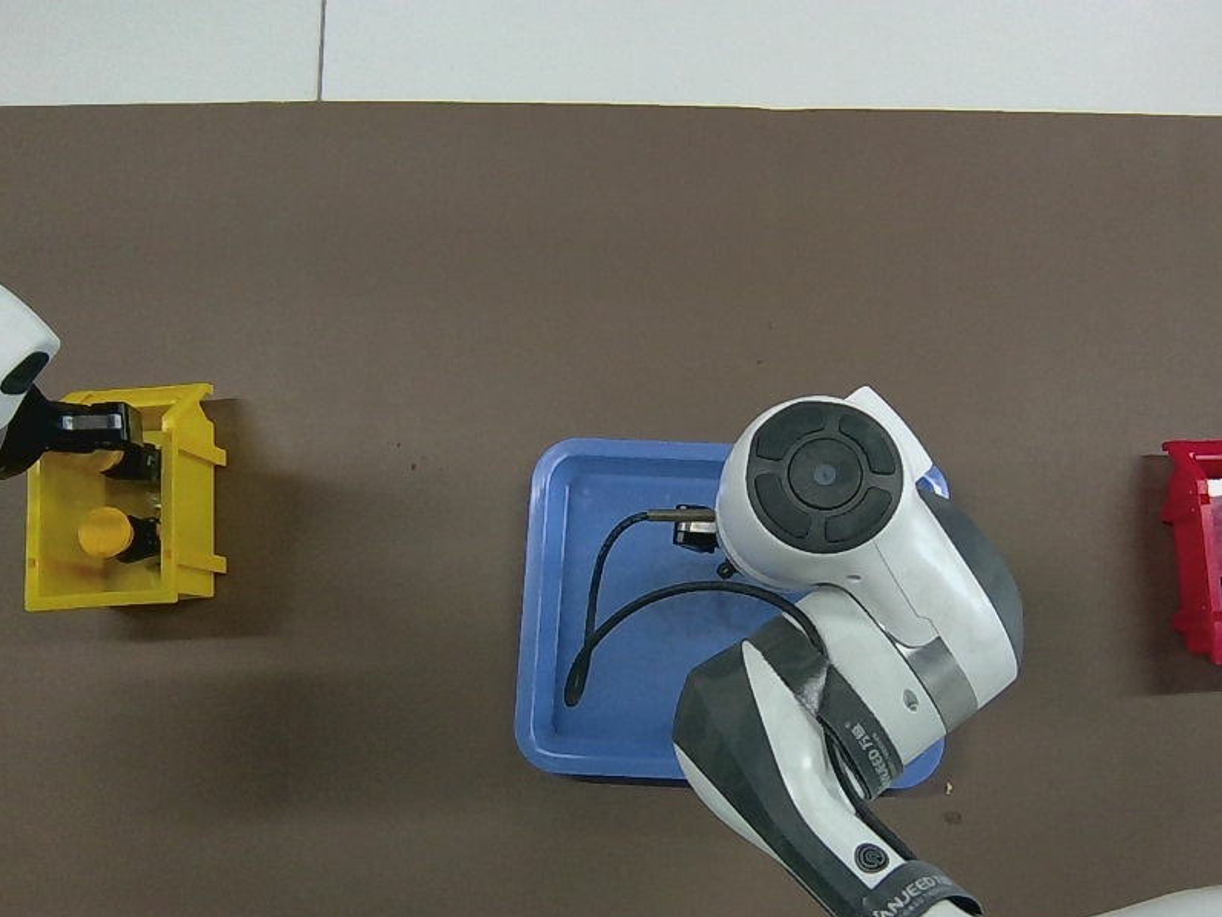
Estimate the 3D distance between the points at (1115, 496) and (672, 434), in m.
0.369
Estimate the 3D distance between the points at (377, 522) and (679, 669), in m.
0.278
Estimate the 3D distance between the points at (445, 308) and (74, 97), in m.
0.381
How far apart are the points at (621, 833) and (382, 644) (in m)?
0.246
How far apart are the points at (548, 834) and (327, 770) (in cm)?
18.3
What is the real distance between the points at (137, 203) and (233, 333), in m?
0.142
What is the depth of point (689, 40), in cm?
91.2
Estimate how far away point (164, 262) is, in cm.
88.5
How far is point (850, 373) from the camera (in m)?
0.880
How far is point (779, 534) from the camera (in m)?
0.450
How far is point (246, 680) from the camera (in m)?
0.843
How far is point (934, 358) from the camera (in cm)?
88.0
